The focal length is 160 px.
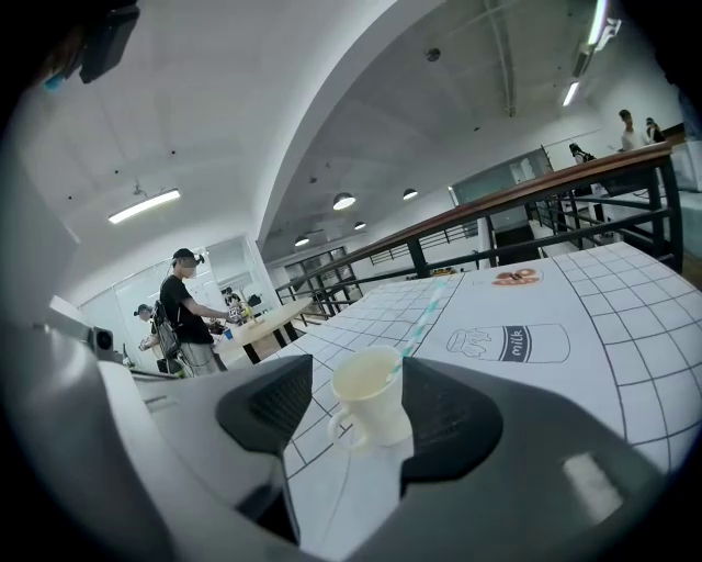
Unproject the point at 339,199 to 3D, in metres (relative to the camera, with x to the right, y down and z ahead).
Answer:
(-0.280, -1.565, 3.138)

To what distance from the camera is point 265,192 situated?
1999 mm

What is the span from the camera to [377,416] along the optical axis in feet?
0.421

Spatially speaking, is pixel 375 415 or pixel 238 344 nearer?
pixel 375 415

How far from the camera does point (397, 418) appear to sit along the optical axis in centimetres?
13.1

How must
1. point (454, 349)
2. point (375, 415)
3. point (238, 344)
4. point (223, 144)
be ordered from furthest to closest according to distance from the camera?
1. point (223, 144)
2. point (238, 344)
3. point (454, 349)
4. point (375, 415)

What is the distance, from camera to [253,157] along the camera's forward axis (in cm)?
204.8

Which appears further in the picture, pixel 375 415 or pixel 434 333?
pixel 434 333

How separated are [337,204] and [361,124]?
5.677ft

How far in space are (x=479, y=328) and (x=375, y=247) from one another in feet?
2.683

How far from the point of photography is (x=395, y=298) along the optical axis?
595 millimetres

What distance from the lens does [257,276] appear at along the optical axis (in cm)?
321.6

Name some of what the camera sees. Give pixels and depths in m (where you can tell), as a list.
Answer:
- cup [368,412]: 0.129 m
- straw [427,311]

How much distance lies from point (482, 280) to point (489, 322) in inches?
8.63

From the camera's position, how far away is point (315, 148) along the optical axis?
2744 mm

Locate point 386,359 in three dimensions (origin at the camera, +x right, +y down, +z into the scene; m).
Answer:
(0.037, 0.091, 0.170)

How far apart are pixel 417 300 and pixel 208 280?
3633mm

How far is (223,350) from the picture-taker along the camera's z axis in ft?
3.032
